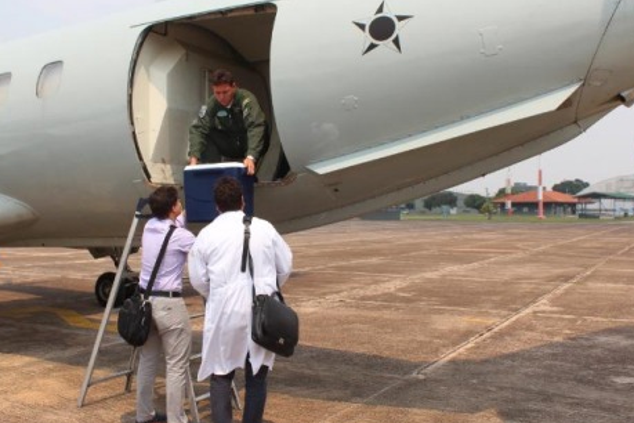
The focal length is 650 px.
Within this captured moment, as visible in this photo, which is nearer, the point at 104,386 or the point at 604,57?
the point at 604,57

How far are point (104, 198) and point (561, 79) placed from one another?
485 centimetres

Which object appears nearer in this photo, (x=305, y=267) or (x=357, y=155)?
(x=357, y=155)

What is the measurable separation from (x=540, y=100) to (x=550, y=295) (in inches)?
345

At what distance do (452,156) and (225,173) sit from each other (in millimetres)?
1965

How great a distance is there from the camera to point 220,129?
6.18 meters

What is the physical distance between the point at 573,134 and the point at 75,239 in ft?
20.0

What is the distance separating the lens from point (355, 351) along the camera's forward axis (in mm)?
7956

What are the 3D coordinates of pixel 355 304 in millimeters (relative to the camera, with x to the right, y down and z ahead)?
(699, 1692, 11723)

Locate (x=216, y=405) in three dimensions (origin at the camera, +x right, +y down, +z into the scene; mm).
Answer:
(-719, 1384, 4550)

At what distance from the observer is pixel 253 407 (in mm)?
4510

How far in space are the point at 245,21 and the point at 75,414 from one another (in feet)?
14.1

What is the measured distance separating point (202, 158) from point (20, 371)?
3205 mm

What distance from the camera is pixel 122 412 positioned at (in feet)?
18.2

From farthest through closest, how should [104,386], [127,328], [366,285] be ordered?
1. [366,285]
2. [104,386]
3. [127,328]

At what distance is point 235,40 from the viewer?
7.37 m

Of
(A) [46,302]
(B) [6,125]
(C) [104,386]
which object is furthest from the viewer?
(A) [46,302]

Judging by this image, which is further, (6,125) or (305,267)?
(305,267)

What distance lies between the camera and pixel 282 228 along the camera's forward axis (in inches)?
261

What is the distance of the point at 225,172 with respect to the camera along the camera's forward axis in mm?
5581

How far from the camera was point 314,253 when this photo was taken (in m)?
24.5

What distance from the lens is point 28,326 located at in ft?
31.6

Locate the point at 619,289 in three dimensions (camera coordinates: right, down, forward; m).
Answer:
(6.50, 1.68, 14.13)
